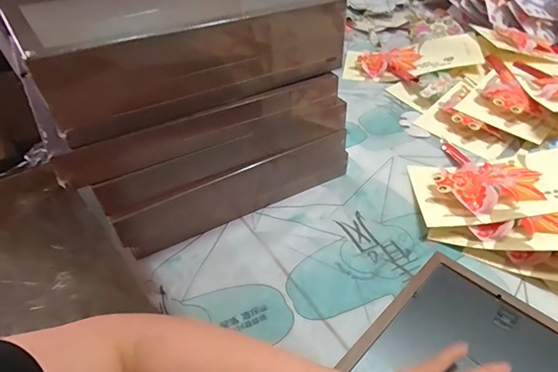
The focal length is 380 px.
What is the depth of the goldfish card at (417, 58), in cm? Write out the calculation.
Edges: (344, 71), (481, 48)
True span ≈ 34.0 cm
Span in the image = √((481 - 344)² + (71 - 48)²) = 139 px
Depth = focal length × true span / span in the image = 380 × 34.0 / 139 = 92.9 cm
